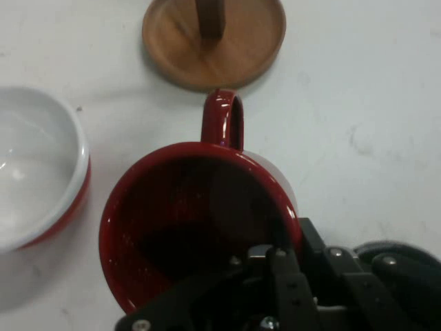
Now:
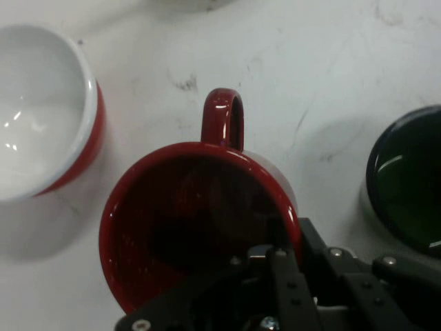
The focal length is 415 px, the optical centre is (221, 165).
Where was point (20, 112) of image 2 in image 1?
[5, 163]
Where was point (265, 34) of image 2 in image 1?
[251, 137]
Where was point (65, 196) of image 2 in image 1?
[30, 255]
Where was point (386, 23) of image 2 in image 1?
[358, 150]
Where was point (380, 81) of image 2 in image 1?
[346, 200]
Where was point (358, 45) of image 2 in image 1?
[331, 164]
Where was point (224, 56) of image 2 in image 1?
hidden
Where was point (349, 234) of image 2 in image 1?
out of view
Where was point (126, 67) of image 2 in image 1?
[118, 140]
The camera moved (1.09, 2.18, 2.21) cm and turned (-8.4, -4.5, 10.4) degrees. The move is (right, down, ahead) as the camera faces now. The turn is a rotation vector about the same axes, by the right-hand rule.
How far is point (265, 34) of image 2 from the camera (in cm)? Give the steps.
In image 1: (251, 137)
Lens distortion: small
Corrected for the turn = (251, 137) rotated by (8.4, 4.5, -10.4) degrees = (274, 66)
Disparity in y = 66 - 34 = 32 px
Pixels from centre = 66 - 165 = -99 px
Depth = (focal length * move down - pixels from centre * move ahead) / disparity = (415 * 2.18 - (-99) * 2.21) / 32 = (904.7 - (-218.79)) / 32 = 1123.49 / 32 = 35.1 cm
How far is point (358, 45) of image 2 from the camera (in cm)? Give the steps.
In image 1: (331, 164)
Lens distortion: small
Corrected for the turn = (331, 164) rotated by (8.4, 4.5, -10.4) degrees = (361, 78)
Disparity in y = 78 - 45 = 33 px
Pixels from centre = 78 - 165 = -87 px
Depth = (focal length * move down - pixels from centre * move ahead) / disparity = (415 * 2.18 - (-87) * 2.21) / 33 = (904.7 - (-192.27)) / 33 = 1096.97 / 33 = 33.2 cm
